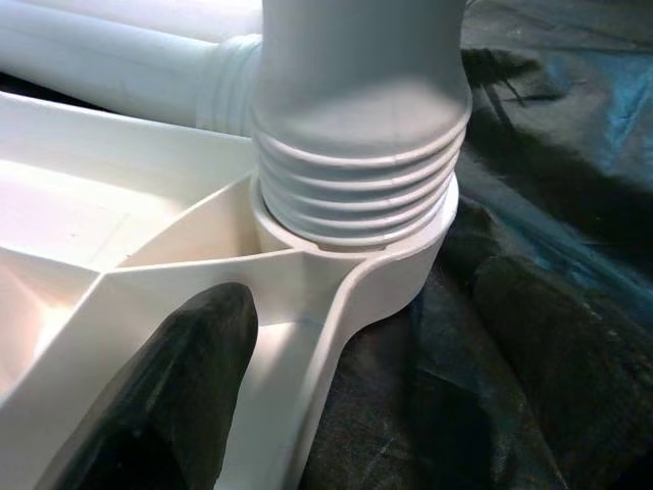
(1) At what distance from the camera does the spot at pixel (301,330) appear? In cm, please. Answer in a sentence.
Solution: The distance between the camera and the spot at pixel (301,330) comes out to 13.1 cm.
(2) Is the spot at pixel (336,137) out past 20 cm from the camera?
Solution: no
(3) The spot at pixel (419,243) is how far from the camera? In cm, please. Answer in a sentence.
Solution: In camera coordinates, the spot at pixel (419,243) has a depth of 10.5 cm.
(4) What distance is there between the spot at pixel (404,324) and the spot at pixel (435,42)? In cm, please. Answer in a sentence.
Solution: A straight line from the spot at pixel (404,324) to the spot at pixel (435,42) would be 8.8 cm long.
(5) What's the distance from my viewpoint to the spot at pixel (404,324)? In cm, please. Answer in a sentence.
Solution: Relative to the camera, the spot at pixel (404,324) sits at a depth of 13.5 cm.
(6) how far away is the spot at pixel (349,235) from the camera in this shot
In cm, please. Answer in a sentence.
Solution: Along the camera's viewing axis, the spot at pixel (349,235) is 9.8 cm out.
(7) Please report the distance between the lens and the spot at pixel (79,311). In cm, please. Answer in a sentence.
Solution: From the viewpoint of this photo, the spot at pixel (79,311) is 10.1 cm away.
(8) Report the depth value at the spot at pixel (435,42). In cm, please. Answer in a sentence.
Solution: The spot at pixel (435,42) lies at roughly 7.5 cm from the camera.
